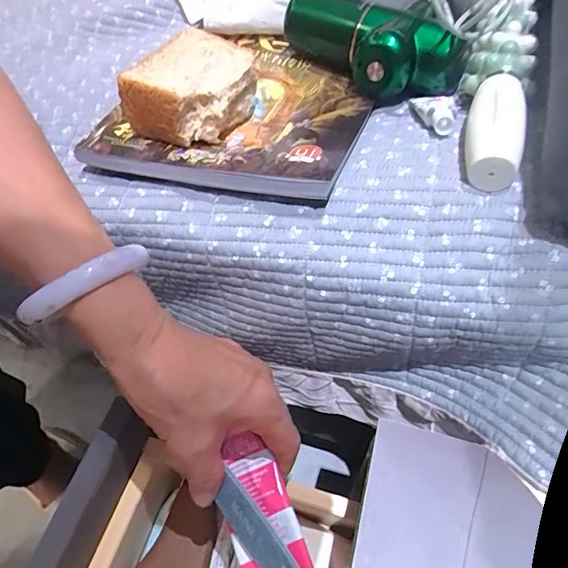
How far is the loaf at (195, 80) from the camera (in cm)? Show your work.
Endpoints: (117, 85), (256, 85)
Real span ≈ 8.9 cm
Span in pixels = 256 - 117 = 139 px
Focal length ≈ 450 px
Depth = focal length * real span / span in pixels = 450 * 8.9 / 139 = 28.8 cm
